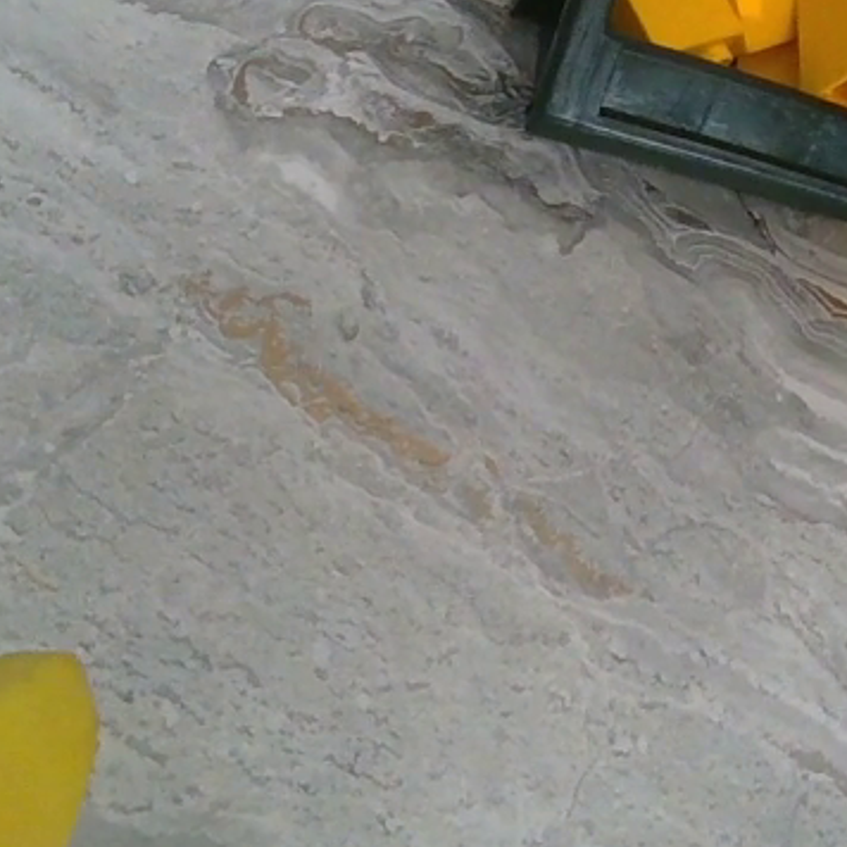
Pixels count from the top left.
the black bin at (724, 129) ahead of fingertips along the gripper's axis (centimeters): 17
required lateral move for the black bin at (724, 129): right
